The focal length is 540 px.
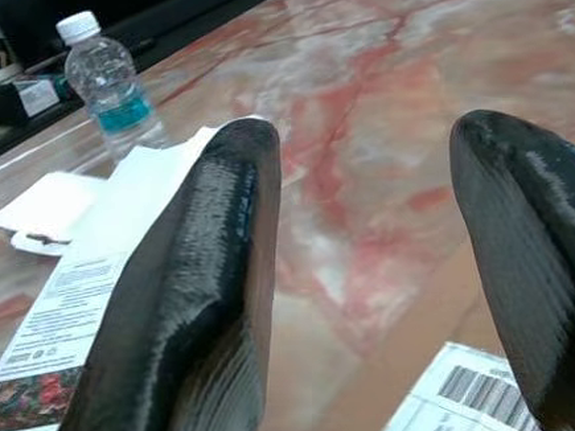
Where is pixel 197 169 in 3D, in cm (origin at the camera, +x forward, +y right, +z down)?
(7.2, -1.2, -0.6)

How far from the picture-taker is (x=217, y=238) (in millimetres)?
61

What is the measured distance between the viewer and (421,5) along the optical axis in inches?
24.43

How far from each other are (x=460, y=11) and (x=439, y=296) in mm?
426

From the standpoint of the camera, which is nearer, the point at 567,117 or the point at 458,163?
the point at 458,163

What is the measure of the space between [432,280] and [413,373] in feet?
0.18

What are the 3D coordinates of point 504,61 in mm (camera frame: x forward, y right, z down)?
(434, 183, -130)

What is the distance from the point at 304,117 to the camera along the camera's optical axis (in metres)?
0.46

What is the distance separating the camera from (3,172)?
581 mm

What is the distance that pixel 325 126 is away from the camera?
435mm

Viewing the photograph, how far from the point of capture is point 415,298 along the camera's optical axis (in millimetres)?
261

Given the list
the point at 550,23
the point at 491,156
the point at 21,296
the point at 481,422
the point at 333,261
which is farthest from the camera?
the point at 550,23

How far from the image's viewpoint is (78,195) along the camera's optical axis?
0.43 metres

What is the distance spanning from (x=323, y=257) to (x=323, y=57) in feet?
1.09

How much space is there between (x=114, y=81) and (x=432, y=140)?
0.26m

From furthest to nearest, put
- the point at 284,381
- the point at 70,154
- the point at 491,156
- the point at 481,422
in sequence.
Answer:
the point at 70,154
the point at 284,381
the point at 481,422
the point at 491,156

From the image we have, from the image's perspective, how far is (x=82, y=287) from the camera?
305mm

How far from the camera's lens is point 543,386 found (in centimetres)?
6.9

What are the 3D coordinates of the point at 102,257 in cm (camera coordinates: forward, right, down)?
(32.6, -11.0, 2.4)

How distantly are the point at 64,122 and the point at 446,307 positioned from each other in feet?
1.87

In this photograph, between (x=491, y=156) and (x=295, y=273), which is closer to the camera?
(x=491, y=156)

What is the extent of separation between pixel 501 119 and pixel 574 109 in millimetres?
316

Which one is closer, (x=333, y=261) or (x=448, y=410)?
(x=448, y=410)
